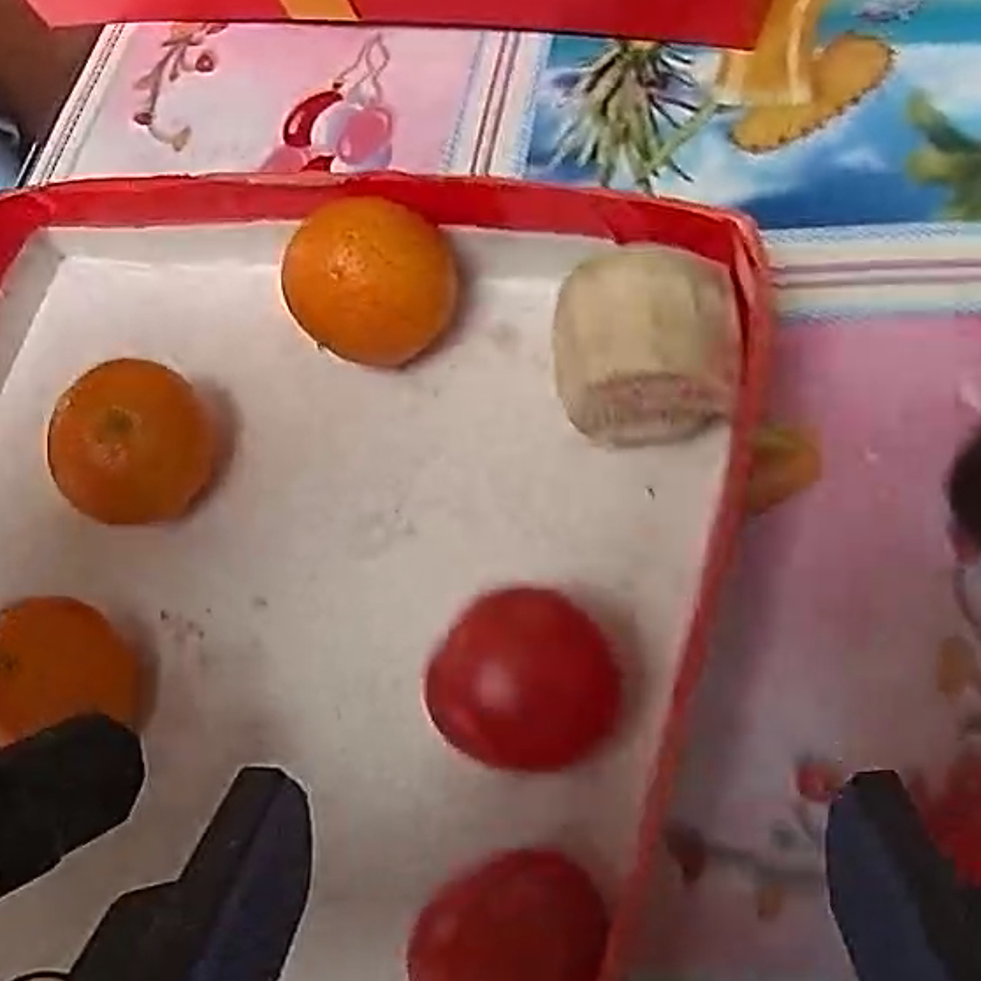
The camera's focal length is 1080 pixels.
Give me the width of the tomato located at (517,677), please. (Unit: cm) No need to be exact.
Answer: It's about 3 cm across.
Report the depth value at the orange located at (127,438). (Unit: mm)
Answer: The orange located at (127,438) sits about 206 mm away.
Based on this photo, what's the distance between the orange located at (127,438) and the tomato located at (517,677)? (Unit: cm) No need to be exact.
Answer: Best guess: 10 cm.
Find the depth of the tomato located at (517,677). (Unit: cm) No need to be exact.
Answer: Approximately 17 cm.
